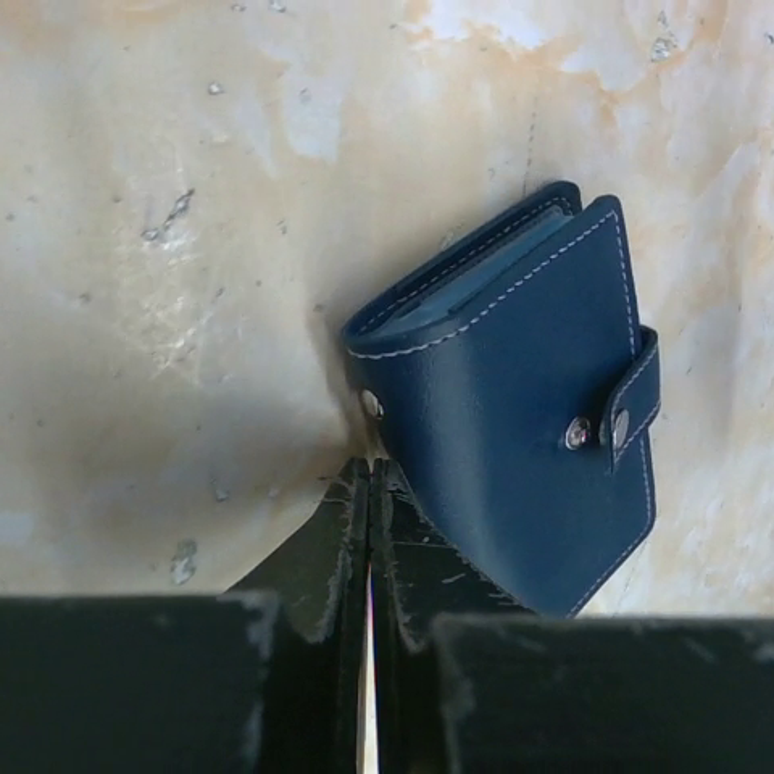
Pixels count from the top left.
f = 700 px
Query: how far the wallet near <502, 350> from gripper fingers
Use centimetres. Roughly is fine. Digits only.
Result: 4
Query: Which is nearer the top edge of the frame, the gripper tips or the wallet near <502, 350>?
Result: the wallet near <502, 350>
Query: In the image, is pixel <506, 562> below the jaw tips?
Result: yes
